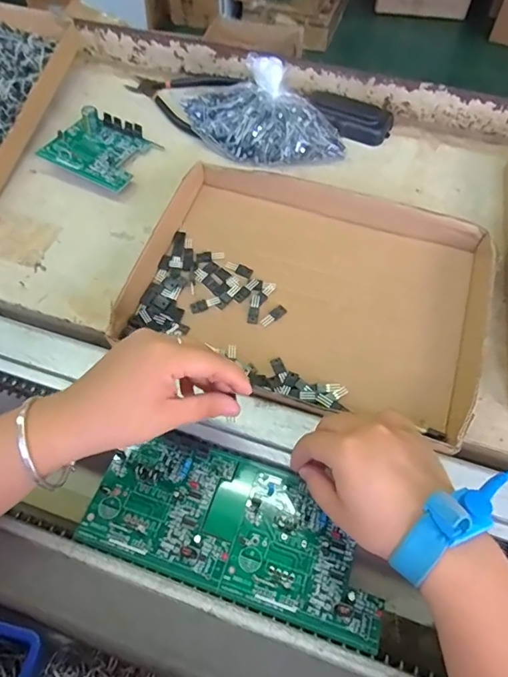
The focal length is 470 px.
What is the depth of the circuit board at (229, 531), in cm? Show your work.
Opposite edges: (95, 491), (384, 603)
True span ≈ 22.7 cm
Span in pixels = √((384 - 95)² + (603 - 491)²) = 310 px
Distance = focal length · true span / span in pixels = 470 · 22.7 / 310 = 34.4 cm
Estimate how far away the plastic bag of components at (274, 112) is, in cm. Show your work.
Opposite edges: (249, 53), (334, 161)
True span ≈ 15.7 cm
Span in pixels = √((334 - 249)² + (161 - 53)²) = 137 px
Distance = focal length · true span / span in pixels = 470 · 15.7 / 137 = 53.9 cm
